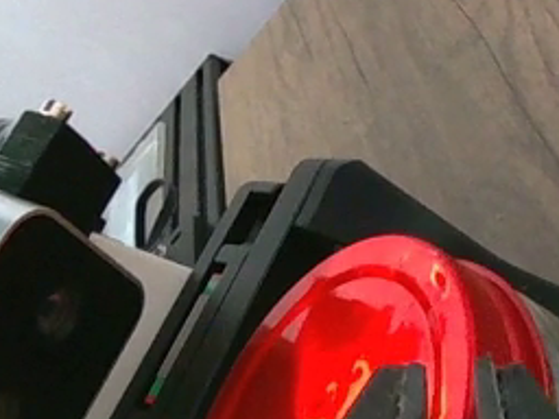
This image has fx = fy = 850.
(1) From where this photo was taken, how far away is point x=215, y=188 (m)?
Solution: Roughly 0.538 meters.
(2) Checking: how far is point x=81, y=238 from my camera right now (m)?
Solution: Roughly 0.149 meters.
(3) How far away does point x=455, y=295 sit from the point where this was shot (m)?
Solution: Roughly 0.107 meters.
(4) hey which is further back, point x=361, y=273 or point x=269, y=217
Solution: Point x=269, y=217.
